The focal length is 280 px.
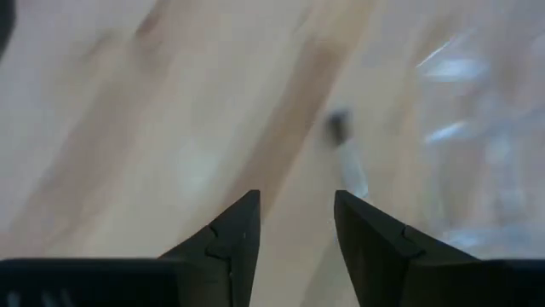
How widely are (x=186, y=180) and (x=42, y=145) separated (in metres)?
0.089

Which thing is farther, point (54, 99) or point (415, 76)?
point (415, 76)

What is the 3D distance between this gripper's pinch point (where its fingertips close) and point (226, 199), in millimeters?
77

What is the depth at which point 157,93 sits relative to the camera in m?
0.175

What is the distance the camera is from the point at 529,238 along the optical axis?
193 millimetres

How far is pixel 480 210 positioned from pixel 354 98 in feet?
0.387

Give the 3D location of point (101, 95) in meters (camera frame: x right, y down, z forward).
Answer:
(-0.108, -0.038, 0.172)

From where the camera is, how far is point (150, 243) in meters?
0.167

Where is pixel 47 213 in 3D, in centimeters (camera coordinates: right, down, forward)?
(-13.5, 3.4, 16.3)

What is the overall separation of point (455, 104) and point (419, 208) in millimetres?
79

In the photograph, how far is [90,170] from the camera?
16.7 cm

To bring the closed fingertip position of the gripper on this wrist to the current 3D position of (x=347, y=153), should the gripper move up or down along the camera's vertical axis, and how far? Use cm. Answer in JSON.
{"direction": "up", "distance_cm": 2.1}

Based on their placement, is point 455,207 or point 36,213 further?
point 455,207

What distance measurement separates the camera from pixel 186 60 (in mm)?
179

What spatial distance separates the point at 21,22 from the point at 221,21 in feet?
0.402

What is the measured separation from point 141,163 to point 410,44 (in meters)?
0.200

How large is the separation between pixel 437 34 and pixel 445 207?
0.408ft

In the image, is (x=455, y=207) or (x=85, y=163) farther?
(x=455, y=207)

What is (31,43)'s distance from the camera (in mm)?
170

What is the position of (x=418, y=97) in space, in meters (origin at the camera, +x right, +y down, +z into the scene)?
(0.102, -0.041, 0.193)

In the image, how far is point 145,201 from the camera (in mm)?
169

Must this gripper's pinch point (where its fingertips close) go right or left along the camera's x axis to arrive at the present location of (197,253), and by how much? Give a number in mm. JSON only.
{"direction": "left", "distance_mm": 27}

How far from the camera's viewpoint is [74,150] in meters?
0.167

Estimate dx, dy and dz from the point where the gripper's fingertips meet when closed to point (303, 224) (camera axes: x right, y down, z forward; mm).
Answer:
(9, 25, 68)

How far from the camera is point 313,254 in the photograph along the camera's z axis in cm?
17.7
